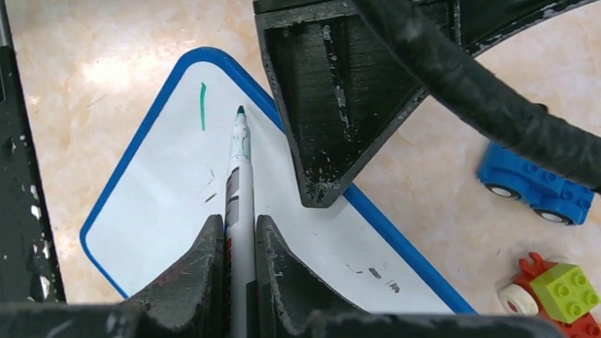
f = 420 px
**How far apart, point to point, are the white marker at (239, 219) and the green brick at (565, 292)?**
31.0 cm

**What would you say the width of the green brick is?**
3.8 cm

**distance from camera to the white marker?**
12.6 cm

